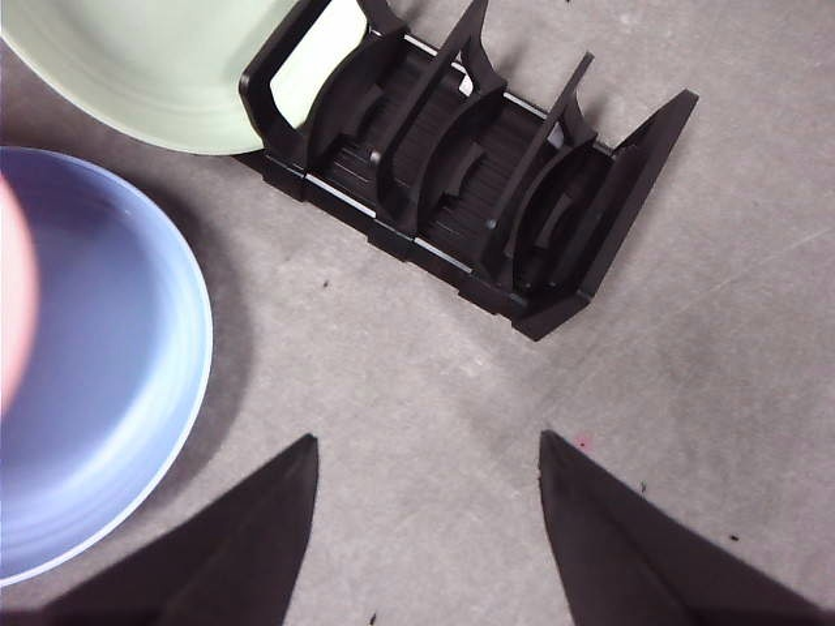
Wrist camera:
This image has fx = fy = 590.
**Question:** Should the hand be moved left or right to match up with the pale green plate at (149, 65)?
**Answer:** Left

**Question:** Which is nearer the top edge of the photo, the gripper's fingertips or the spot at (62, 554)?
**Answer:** The gripper's fingertips

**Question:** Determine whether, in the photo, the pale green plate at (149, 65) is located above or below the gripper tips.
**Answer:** Above

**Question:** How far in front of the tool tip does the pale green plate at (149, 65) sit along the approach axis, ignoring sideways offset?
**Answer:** 19.2cm

